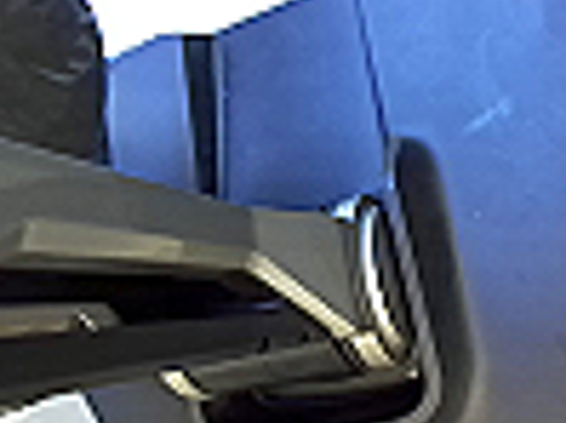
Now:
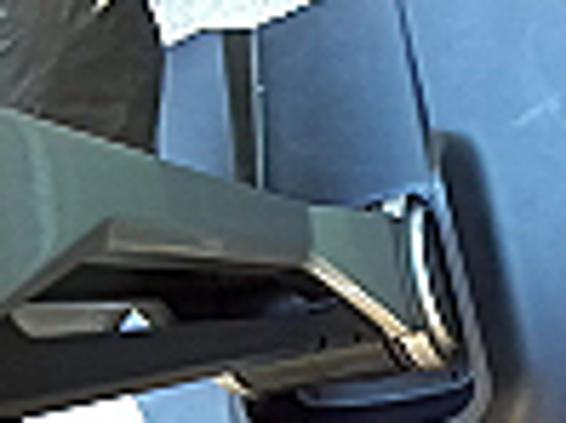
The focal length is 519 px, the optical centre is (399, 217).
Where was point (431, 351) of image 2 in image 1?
[380, 350]
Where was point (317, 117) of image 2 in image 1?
[277, 120]
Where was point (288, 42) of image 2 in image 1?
[249, 48]
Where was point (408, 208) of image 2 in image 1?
[360, 209]
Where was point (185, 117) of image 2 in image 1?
[146, 118]
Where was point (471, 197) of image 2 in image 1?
[425, 199]
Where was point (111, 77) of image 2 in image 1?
[57, 78]
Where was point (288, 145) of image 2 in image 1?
[249, 148]
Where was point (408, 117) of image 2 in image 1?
[366, 120]
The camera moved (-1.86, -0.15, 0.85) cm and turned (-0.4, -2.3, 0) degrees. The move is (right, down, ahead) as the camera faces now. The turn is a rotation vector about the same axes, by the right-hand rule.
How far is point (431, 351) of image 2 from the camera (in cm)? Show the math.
In image 1: (380, 350)
Lens distortion: small
Without the rotation = (380, 350) rotated by (0.4, 2.3, 0) degrees = (401, 346)
Parallax in x = 401 − 431 = -30 px
Pixels from centre = 401 − 399 = 2 px
Depth = (focal length × move right − pixels from centre × move ahead) ÷ parallax = (519 × (-1.86) − 2 × 0.85) ÷ (-30) = (-965.34 − 1.7) ÷ (-30) = -967.04 ÷ (-30) = 32.2 cm
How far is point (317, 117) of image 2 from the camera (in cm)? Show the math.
In image 1: (277, 120)
Lens distortion: small
Without the rotation = (277, 120) rotated by (0.4, 2.3, 0) degrees = (299, 117)
Parallax in x = 299 − 317 = -18 px
Pixels from centre = 299 − 399 = -100 px
Depth = (focal length × move right − pixels from centre × move ahead) ÷ parallax = (519 × (-1.86) − (-100) × 0.85) ÷ (-18) = (-965.34 − (-85)) ÷ (-18) = -880.34 ÷ (-18) = 48.9 cm
